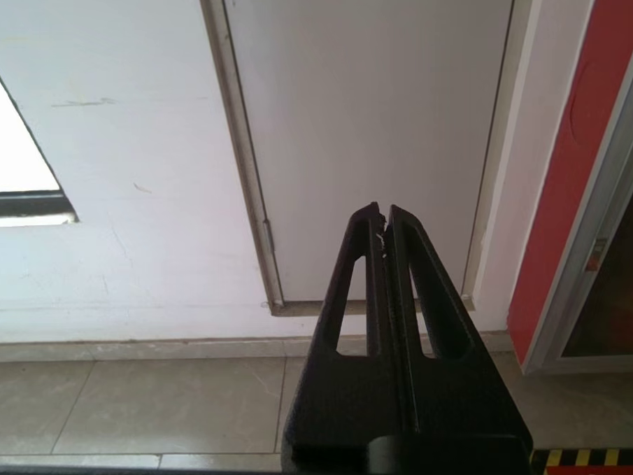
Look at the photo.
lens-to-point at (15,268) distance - 49.1 inches
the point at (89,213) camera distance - 43.5 inches
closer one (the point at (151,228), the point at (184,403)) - the point at (151,228)
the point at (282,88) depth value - 35.5 inches
